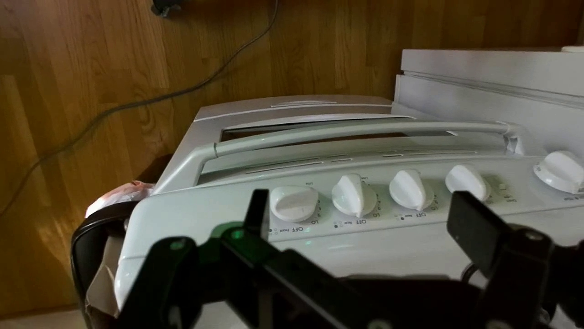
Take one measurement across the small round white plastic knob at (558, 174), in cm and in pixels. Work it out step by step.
Actual size ≈ 4.9 cm
Edges: (558, 151), (558, 189)
Apparent size = 189 - 151 = 38 px
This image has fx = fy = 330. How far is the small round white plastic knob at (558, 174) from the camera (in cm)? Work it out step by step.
Distance from the camera = focal length * actual size / apparent size = 330 * 4.9 / 38 = 42.6 cm
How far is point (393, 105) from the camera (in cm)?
99.7
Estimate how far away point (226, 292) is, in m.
0.117
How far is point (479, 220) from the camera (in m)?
0.133
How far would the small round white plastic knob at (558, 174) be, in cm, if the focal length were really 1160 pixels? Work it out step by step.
Distance from the camera = focal length * actual size / apparent size = 1160 * 4.9 / 38 = 149.6 cm
